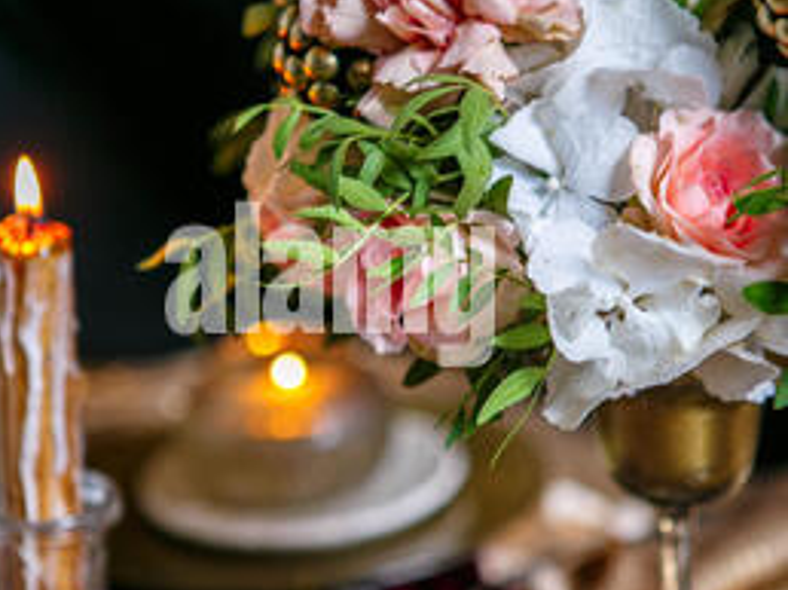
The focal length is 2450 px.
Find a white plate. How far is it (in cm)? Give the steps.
Pixel: (325, 521)
Endpoints: (148, 518), (465, 478)
Size in the image = sqrt((465 - 148)^2 + (518 - 478)^2) = 320 px
Actual size: about 12.3 cm
Distance from the camera = focal length * actual size / size in the image = 2450 * 12.3 / 320 = 94.2 cm
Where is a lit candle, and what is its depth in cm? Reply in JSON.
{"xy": [41, 432], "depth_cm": 73.0}
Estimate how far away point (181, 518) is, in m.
0.931
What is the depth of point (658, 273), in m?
0.654
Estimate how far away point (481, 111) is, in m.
0.648
